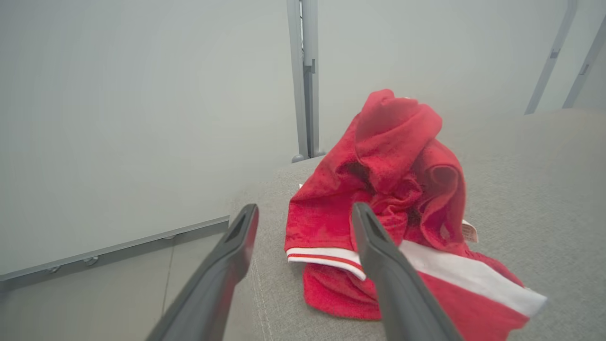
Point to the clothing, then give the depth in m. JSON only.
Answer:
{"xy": [392, 142], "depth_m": 0.152}

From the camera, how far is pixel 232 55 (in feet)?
1.80

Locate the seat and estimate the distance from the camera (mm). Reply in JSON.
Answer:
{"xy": [544, 189], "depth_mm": 295}

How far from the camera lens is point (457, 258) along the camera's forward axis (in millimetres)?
146

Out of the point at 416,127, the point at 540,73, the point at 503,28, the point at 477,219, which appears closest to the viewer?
the point at 416,127

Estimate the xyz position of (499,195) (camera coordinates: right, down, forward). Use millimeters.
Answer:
(252, 7, 294)

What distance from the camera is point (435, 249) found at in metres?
0.15

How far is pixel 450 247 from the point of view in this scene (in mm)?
151

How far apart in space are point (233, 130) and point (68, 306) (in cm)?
65.8

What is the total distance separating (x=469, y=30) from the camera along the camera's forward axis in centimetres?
70.6

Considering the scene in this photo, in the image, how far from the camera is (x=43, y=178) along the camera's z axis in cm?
52.8

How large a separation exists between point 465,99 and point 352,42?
523 mm

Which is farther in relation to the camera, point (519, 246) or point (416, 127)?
point (519, 246)

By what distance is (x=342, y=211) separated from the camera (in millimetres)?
215

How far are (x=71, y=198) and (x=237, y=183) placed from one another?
417mm

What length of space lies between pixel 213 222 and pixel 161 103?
38.4 centimetres

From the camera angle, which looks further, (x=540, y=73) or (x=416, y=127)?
(x=540, y=73)

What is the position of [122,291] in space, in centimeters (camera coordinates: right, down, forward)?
(-50.6, 28.5, 63.9)

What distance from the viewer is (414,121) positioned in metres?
0.15
